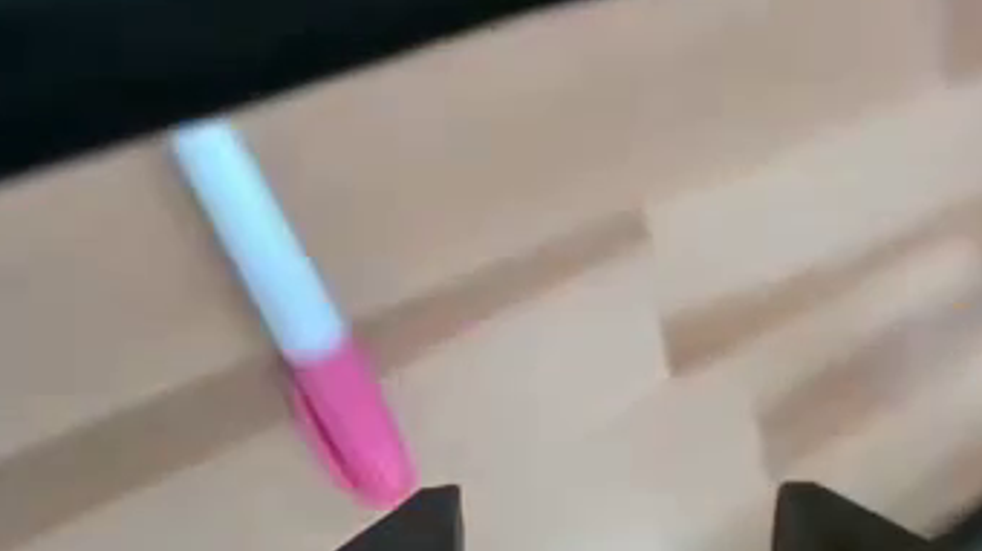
Input: How far apart sideways are the gripper tips and the pink-capped marker at <293, 318>, and in what direction (inches)? (Use missing if it's out of view.)
Output: left by 2.1 in
